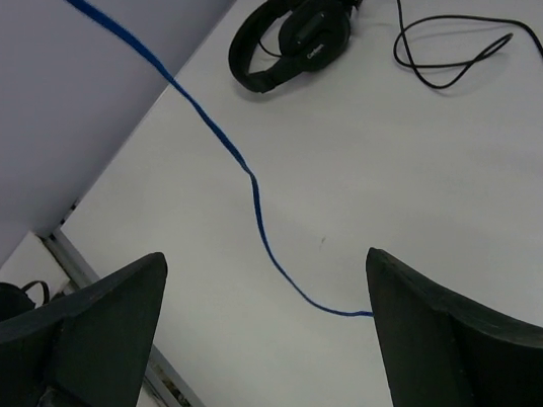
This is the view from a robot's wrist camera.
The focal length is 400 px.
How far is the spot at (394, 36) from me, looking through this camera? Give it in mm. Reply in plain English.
467 mm from the camera.
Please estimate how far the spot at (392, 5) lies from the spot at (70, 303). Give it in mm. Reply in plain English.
My estimate is 521 mm.
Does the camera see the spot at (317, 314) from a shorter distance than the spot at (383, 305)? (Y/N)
N
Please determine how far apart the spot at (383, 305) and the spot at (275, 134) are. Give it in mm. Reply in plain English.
Approximately 383 mm.
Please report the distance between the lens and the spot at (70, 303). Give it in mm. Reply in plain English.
Around 96 mm.
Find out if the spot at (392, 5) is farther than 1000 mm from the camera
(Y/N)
N
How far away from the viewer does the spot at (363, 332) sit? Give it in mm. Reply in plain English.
About 323 mm from the camera.
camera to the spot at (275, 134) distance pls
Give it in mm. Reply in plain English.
Somewhere near 491 mm.
